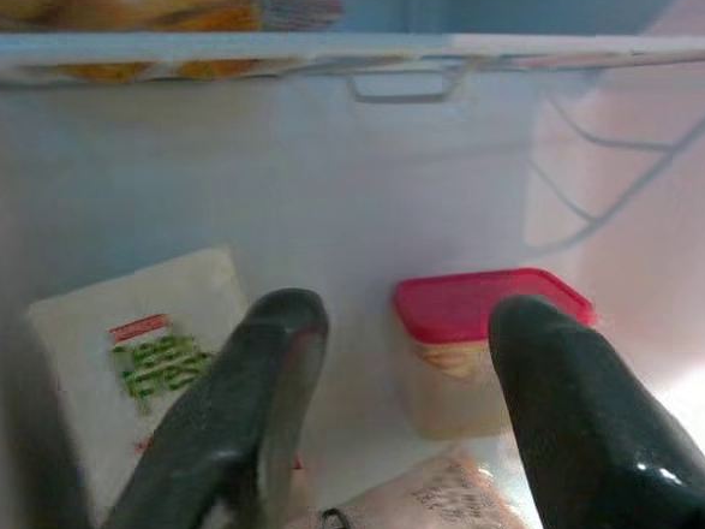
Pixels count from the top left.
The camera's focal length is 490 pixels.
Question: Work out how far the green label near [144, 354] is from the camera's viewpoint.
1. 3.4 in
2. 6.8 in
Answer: 2

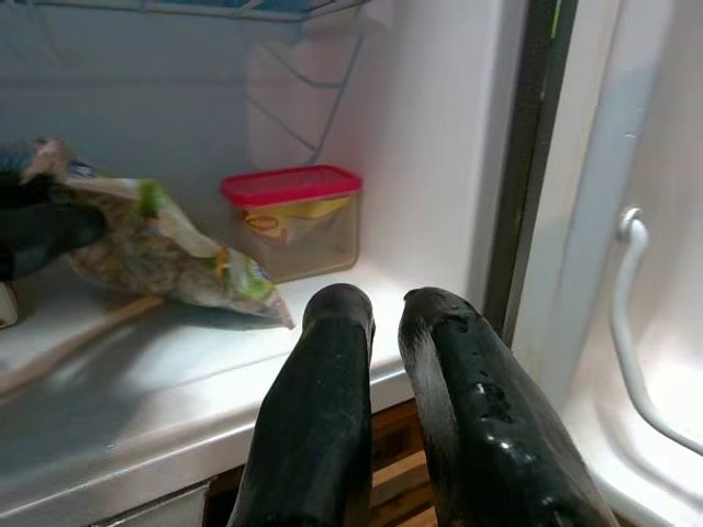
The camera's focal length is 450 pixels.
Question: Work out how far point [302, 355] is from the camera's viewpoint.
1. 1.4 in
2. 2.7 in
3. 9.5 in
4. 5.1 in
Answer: 2

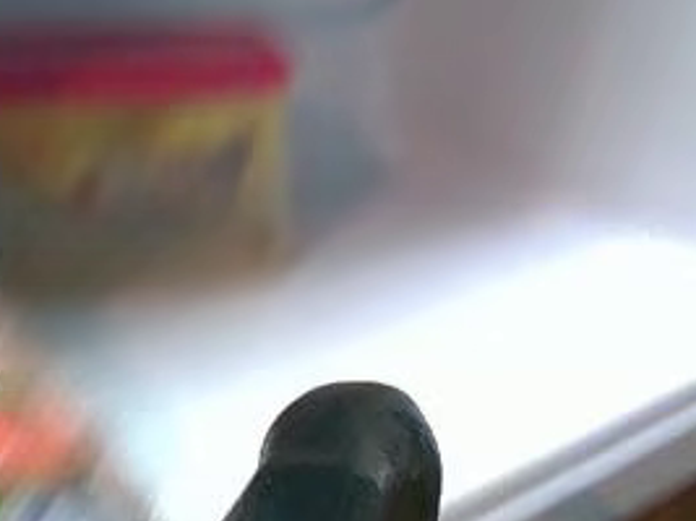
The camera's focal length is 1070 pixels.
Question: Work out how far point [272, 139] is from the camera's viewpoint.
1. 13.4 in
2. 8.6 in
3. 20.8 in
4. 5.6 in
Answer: 1

